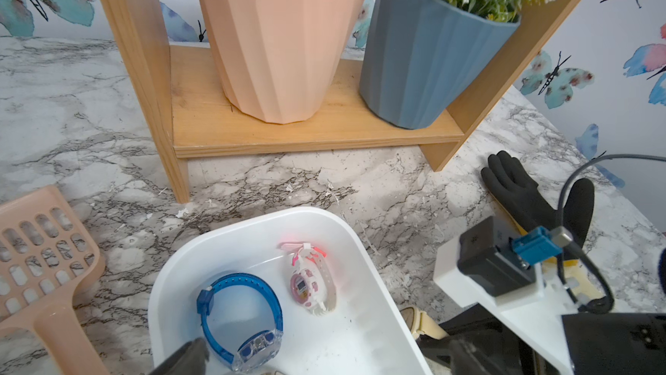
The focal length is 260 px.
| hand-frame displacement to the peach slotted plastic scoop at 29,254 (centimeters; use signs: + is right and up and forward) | -25, -4, 12 |
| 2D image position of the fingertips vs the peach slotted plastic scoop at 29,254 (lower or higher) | lower |
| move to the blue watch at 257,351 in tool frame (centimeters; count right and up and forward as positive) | -5, -9, 6 |
